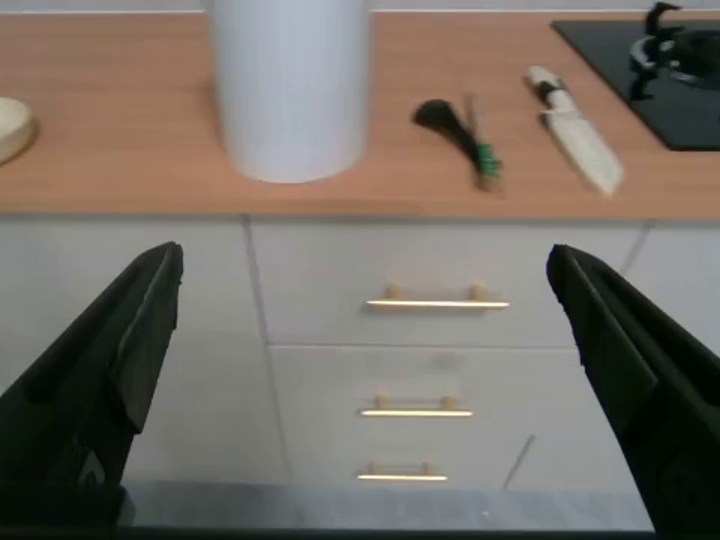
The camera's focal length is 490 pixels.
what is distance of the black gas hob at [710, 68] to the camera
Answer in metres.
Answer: 0.570 metres
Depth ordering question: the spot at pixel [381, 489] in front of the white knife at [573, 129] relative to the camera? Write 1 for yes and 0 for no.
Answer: 0
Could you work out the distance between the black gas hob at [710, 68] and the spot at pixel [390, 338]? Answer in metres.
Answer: 0.474 metres
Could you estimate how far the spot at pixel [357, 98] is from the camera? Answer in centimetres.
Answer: 40.5 centimetres
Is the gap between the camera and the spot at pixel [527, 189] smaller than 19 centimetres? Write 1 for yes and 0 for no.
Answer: 0
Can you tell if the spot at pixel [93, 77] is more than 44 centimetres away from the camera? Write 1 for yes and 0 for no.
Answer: 1
